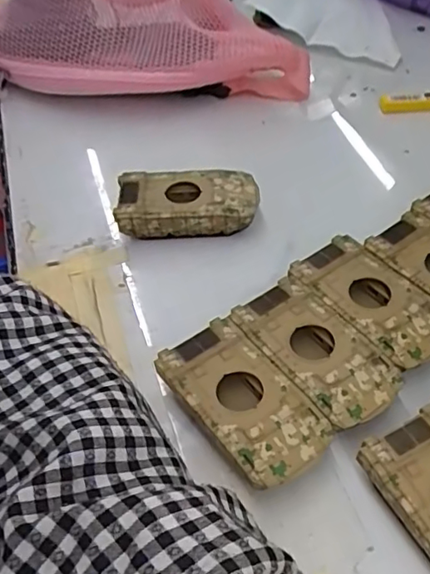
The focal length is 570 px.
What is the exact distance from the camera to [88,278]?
383 mm

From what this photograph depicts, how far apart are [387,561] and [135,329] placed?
19.6 cm

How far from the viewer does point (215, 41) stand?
50.0 centimetres

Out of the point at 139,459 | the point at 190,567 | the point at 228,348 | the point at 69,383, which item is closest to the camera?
the point at 190,567

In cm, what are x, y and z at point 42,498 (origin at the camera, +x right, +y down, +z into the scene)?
(-6.1, 7.4, 19.3)

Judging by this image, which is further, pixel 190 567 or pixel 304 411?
pixel 304 411

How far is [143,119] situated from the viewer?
54.4 cm

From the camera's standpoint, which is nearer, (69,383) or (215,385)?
(69,383)

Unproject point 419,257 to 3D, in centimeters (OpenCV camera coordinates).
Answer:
(12.6, -1.7, 34.8)

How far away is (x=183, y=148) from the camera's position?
591 millimetres

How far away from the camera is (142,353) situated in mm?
341

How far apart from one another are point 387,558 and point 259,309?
0.147 meters

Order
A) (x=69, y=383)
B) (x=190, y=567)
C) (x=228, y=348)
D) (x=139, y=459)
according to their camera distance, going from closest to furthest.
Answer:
(x=190, y=567) < (x=139, y=459) < (x=69, y=383) < (x=228, y=348)

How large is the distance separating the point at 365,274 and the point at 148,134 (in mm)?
308

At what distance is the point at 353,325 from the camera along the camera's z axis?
31.4 cm

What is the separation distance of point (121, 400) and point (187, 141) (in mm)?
391

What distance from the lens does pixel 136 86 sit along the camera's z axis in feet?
1.621

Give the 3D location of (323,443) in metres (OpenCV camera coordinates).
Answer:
(0.054, 0.077, 0.270)

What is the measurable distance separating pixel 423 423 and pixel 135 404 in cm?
14.0

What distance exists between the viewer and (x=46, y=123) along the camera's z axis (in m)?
0.545

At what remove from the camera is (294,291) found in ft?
1.091

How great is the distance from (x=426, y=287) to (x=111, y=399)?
199mm

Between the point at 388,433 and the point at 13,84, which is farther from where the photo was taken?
the point at 13,84
